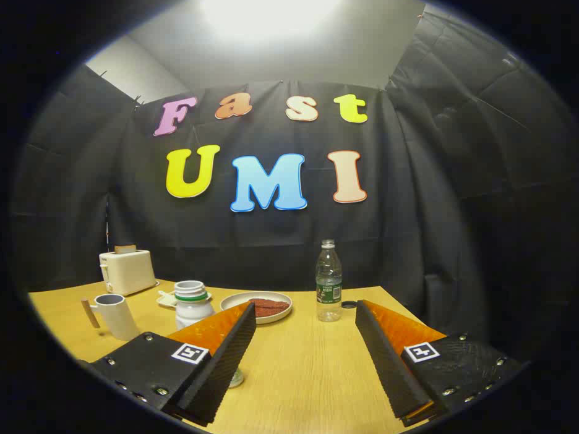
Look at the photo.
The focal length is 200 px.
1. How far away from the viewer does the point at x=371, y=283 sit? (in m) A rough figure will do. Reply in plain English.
Looks like 0.82 m.
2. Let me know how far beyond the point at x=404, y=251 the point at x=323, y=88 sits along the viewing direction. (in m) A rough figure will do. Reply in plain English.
Around 0.17 m deeper.
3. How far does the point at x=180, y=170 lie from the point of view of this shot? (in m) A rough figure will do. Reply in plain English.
Roughly 0.91 m from the viewpoint.
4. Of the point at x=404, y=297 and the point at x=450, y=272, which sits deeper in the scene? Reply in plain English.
The point at x=404, y=297 is the farther one.
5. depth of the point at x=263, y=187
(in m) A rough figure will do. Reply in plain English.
Its depth is about 0.88 m.
